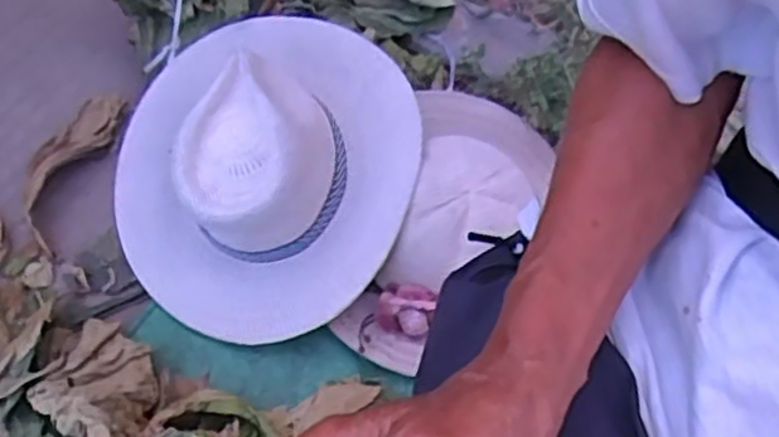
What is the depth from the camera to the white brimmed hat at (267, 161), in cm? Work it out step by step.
Edge pixels: (267, 16), (267, 344)
Physical size across the view: about 32.0 cm
Size in pixels = 344 - 16 = 328 px
Focal length: about 770 px
Depth = focal length * physical size / size in pixels = 770 * 32.0 / 328 = 75.1 cm
